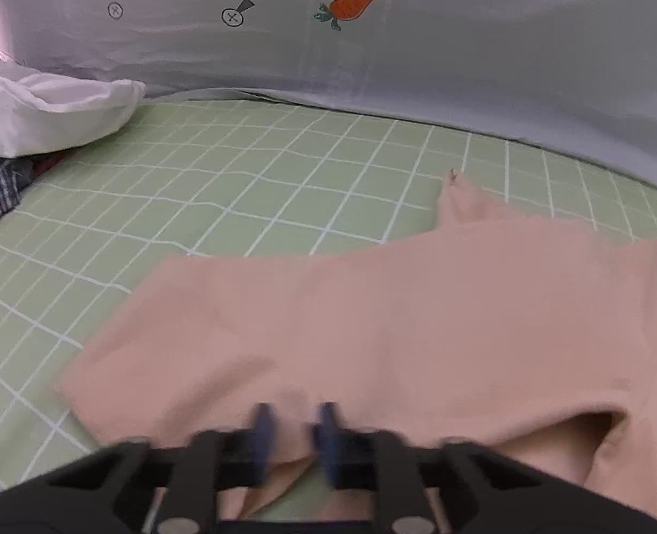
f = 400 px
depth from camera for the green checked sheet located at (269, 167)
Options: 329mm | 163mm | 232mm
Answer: 329mm
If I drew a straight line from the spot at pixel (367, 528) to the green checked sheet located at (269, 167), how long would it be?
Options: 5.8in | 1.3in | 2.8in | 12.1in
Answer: 12.1in
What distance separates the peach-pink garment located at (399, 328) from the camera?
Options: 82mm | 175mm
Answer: 175mm
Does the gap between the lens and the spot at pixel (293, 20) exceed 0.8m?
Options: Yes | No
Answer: No
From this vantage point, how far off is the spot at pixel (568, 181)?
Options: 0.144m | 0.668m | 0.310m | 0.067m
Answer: 0.310m
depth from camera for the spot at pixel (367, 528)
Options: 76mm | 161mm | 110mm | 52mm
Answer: 52mm
